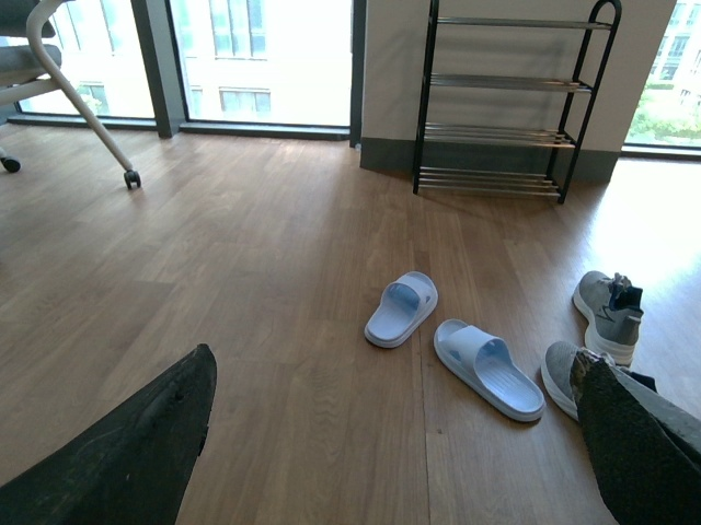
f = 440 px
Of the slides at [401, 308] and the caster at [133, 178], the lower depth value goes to the slides.
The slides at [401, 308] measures 9.9 centimeters across.
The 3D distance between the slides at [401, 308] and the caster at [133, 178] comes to 113.2 centimeters.
